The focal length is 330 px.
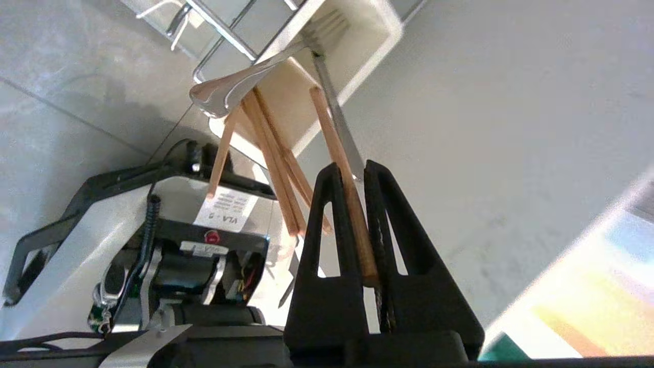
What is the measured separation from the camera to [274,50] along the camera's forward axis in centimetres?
24.8

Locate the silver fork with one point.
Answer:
(240, 84)

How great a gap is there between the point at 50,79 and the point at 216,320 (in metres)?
0.585

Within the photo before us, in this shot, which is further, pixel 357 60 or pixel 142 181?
pixel 142 181

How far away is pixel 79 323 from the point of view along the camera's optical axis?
2.177 ft

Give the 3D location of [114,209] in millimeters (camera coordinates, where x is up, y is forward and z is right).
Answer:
(-38, 586, -378)

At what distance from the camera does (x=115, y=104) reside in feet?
2.383

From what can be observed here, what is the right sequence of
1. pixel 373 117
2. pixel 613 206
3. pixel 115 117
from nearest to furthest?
pixel 613 206, pixel 373 117, pixel 115 117

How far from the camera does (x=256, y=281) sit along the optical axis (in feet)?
2.703

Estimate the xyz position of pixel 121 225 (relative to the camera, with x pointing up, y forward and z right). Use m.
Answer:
(-0.067, 0.598, -0.372)

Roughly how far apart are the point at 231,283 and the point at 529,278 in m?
0.817

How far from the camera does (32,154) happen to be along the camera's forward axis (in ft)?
2.314

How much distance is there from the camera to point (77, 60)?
665 mm

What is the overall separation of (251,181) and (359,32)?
47.0cm

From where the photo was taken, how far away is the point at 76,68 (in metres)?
0.669

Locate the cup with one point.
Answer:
[368, 45]

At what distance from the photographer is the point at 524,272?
158 millimetres

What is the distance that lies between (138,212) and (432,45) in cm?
56.6

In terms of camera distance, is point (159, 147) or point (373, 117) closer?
point (373, 117)
